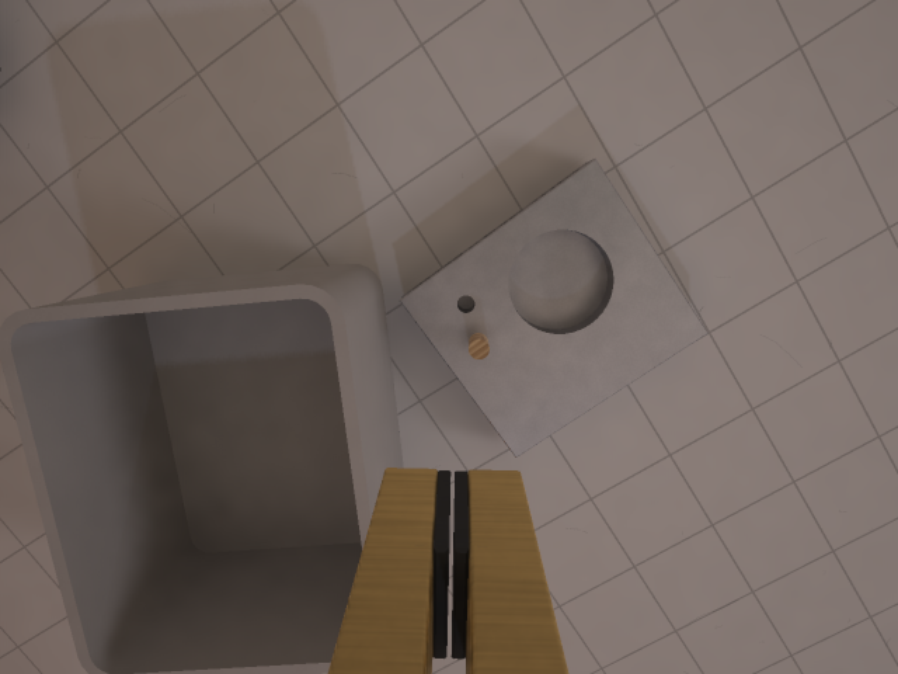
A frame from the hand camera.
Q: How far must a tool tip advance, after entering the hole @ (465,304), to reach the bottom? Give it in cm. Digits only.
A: 0.9
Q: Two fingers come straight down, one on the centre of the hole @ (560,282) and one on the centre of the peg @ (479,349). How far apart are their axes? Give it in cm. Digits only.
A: 3.7
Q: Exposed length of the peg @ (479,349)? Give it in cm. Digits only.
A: 1.1
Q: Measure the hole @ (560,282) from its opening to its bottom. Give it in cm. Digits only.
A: 0.9
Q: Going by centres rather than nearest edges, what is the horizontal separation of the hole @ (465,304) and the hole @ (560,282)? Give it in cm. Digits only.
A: 3.5
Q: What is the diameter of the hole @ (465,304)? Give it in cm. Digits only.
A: 0.7
